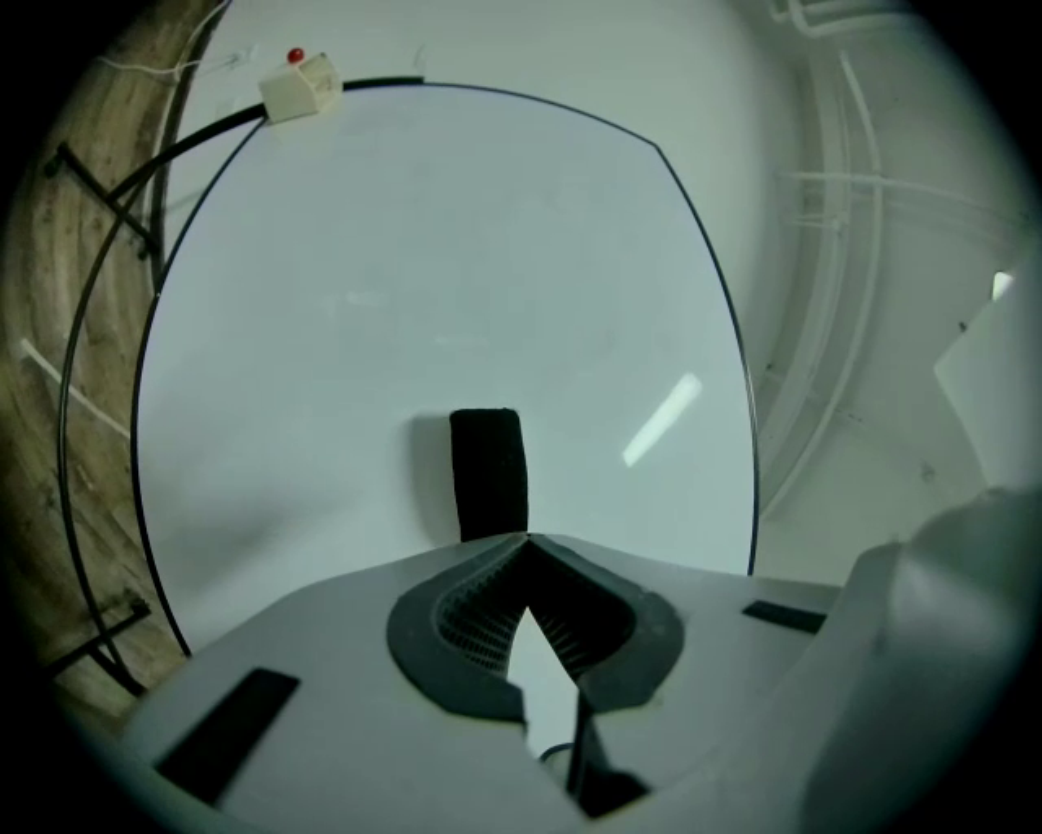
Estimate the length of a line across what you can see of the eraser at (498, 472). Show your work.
True size ≈ 5.3 cm
Endpoints: (453, 476), (526, 470)
Apparent size = √((526 - 453)² + (476 - 470)²) = 73 px
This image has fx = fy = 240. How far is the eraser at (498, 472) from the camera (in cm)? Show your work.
Distance = focal length · true size / apparent size = 240 · 5.3 / 73 = 17.4 cm
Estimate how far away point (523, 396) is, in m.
0.217
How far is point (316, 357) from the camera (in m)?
0.169
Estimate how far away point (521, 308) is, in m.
0.225
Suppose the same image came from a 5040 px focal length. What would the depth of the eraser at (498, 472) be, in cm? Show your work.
Distance = focal length · true size / apparent size = 5040 · 5.3 / 73 = 365.9 cm
